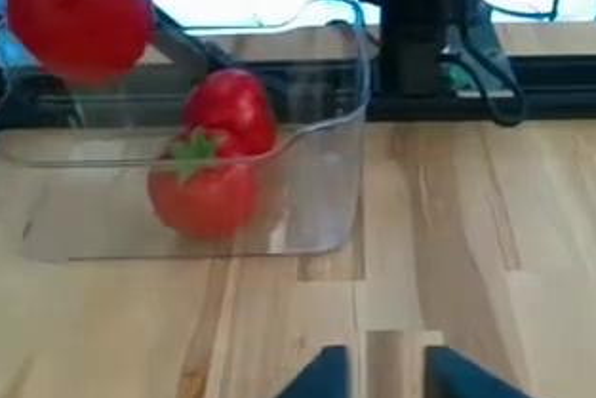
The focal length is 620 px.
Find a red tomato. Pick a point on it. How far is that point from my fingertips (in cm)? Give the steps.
Where the fingertips would meet: at (398, 372), depth: about 10.9 cm
Red tomato: at (80, 18), depth: about 28.5 cm
Forward = object depth - fingertip depth = 28.5 - 10.9 = 17.6 cm
Right of the fingertips: about -13.1 cm
Down from the fingertips: about -13.5 cm
Straight-line distance = sqrt(forward^2 + right^2 + down^2) = sqrt(17.6^2 + (-13.1)^2 + (-13.5)^2) = 25.8 cm
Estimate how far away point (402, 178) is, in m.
0.463
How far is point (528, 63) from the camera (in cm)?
53.9
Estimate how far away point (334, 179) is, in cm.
39.6
